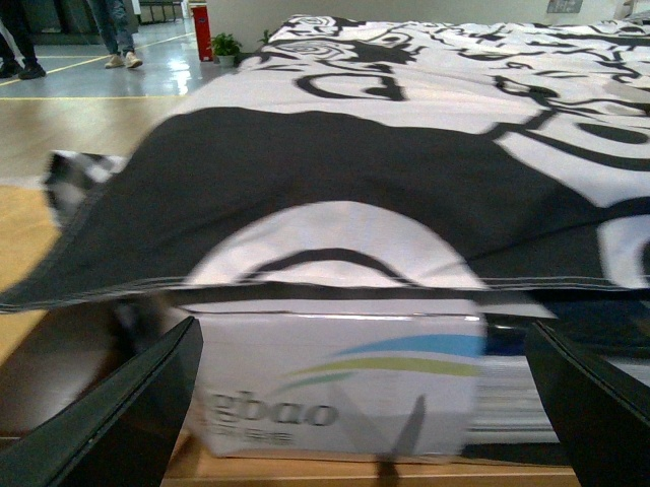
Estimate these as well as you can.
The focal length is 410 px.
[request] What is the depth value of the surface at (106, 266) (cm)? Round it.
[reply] 17 cm.
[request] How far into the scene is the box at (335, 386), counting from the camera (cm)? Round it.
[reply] 20 cm.
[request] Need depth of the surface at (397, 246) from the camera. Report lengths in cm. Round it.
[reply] 18 cm.
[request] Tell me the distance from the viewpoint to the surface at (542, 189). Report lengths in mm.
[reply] 194 mm.
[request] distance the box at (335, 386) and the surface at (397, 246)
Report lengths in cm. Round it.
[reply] 8 cm.
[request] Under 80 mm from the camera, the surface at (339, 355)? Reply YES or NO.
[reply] NO.
